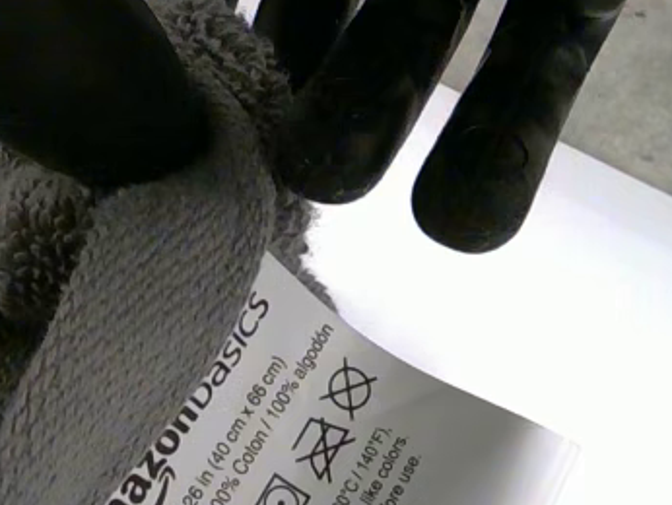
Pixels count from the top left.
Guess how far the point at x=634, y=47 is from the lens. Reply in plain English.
The camera sees the point at x=634, y=47 at a depth of 616 millimetres.

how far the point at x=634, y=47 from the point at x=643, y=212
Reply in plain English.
The point at x=634, y=47 and the point at x=643, y=212 are 143 millimetres apart.

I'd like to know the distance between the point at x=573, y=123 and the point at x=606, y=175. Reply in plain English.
Going straight from the point at x=573, y=123 to the point at x=606, y=175 covers 58 millimetres.

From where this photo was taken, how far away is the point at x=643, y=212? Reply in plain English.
The point at x=643, y=212 sits 557 millimetres from the camera.

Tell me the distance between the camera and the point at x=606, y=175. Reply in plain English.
The z-distance from the camera to the point at x=606, y=175 is 616 millimetres.

